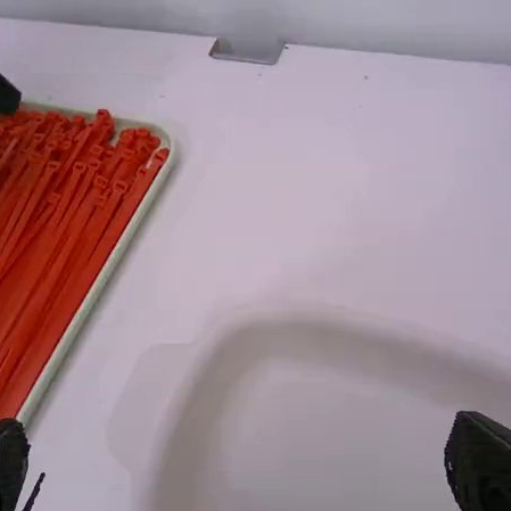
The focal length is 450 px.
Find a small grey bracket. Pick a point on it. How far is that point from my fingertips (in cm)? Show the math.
Where the fingertips would meet: at (239, 441), depth ≈ 9.5 cm
Small grey bracket: at (265, 54), depth ≈ 39.9 cm
Ahead = object depth − fingertip depth = 39.9 − 9.5 = 30.4 cm
Right of the fingertips ≈ 2.6 cm
Down from the fingertips ≈ -23.7 cm
Distance = √(ahead² + right² + down²) = √(30.4² + 2.6² + (-23.7)²) = 38.6 cm
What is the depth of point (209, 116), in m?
0.362
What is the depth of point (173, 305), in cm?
27.9
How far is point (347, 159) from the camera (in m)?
0.321
